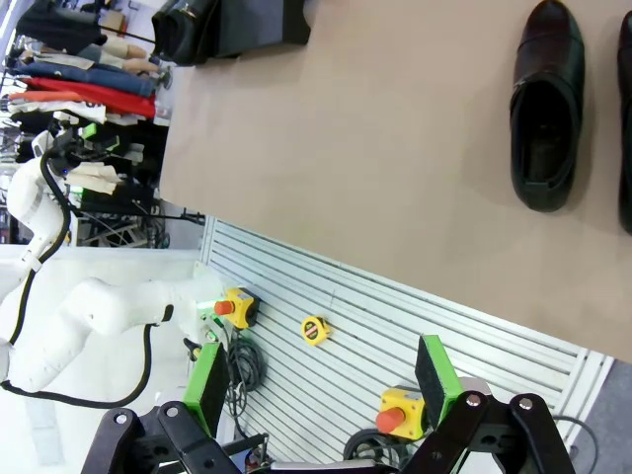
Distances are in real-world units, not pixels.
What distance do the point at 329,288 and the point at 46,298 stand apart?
1.511 m

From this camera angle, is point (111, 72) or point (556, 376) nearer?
point (556, 376)

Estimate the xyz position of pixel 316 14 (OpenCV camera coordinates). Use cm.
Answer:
(0.2, -44.0, 58.7)

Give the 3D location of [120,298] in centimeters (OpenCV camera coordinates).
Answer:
(-45.0, 12.4, 74.2)

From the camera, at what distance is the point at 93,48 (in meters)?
1.486

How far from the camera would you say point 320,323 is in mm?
732

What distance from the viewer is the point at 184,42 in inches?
26.01

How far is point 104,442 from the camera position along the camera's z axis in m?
0.077

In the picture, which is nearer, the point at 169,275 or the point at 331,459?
the point at 331,459

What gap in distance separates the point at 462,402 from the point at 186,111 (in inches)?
39.00

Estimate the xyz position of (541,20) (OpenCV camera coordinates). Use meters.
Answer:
(0.272, -0.271, 0.308)

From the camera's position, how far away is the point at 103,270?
5.462ft

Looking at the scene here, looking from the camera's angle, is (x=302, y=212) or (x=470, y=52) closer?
(x=470, y=52)

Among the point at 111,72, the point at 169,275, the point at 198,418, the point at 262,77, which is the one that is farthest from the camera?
the point at 169,275

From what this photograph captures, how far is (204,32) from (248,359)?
798 millimetres

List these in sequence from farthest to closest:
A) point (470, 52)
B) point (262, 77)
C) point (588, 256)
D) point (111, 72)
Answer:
point (111, 72), point (262, 77), point (470, 52), point (588, 256)

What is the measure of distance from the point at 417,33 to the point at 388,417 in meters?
0.598

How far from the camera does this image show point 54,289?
1.443 meters

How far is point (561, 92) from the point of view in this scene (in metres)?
0.256

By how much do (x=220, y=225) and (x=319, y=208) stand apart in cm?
51.4

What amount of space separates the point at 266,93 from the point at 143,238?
2944 millimetres

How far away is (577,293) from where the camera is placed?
32.5cm

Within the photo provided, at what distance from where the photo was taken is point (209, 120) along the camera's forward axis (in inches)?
31.97
